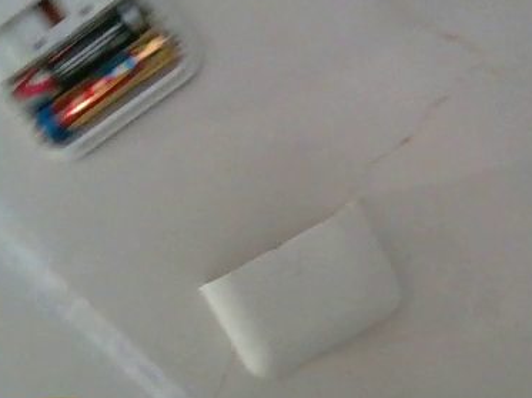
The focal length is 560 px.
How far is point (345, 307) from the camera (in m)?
0.17
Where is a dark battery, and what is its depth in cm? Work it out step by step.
Location: (117, 29)
Edges: (55, 78), (141, 11)
Size in pixels = √((141 − 55)² + (78 − 11)²) = 109 px
Actual size ≈ 3.0 cm
Depth = focal length × actual size / size in pixels = 560 × 3.0 / 109 = 15.4 cm
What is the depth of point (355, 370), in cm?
18.2
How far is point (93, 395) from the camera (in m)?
0.18
